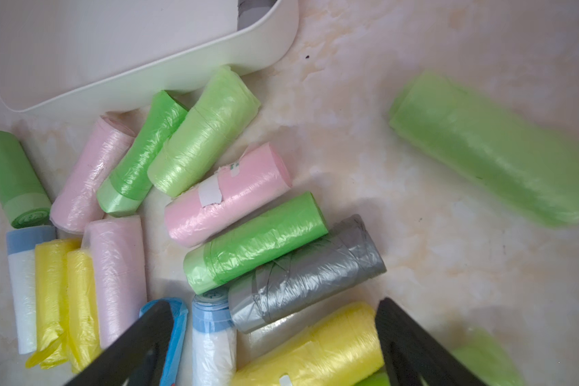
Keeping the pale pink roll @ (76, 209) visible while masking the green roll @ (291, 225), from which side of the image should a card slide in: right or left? right
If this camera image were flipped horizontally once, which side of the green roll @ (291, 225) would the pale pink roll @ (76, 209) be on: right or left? right
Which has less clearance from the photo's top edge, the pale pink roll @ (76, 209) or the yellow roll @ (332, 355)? the pale pink roll
